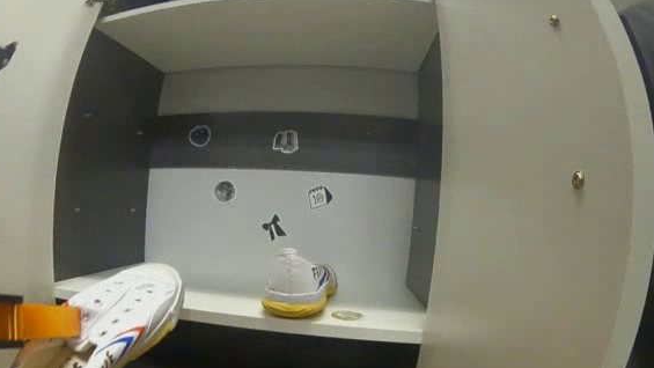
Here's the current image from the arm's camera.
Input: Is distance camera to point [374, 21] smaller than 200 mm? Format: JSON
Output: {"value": false}
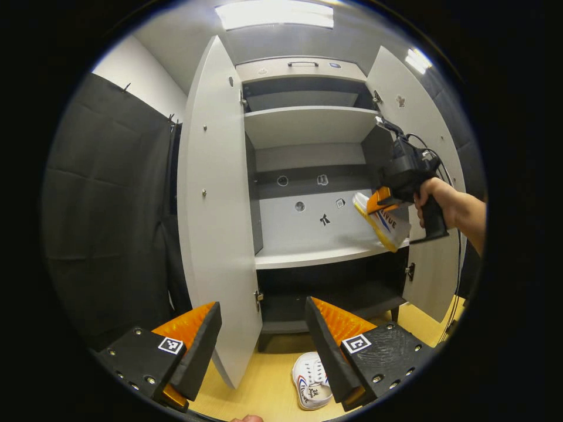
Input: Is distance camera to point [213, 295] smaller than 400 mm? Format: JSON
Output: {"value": true}
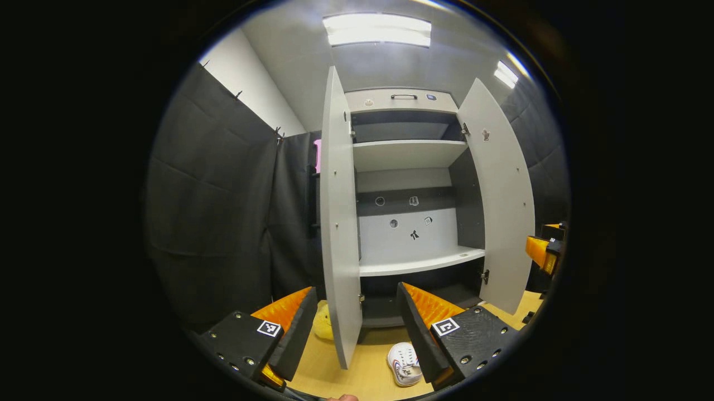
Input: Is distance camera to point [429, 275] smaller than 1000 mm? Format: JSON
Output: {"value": true}
